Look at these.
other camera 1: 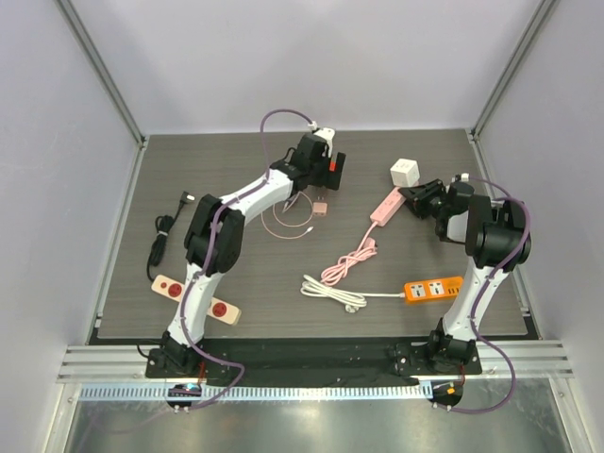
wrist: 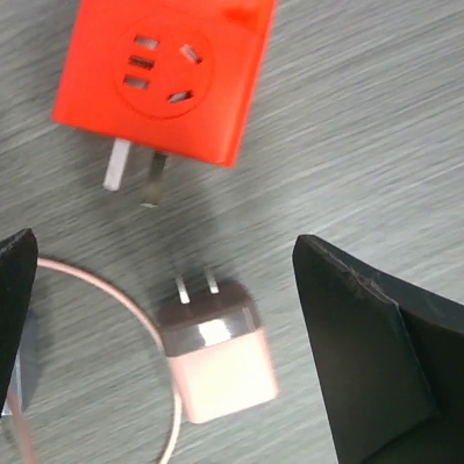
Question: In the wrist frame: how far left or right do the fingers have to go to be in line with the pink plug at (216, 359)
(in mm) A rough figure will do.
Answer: 18 mm right

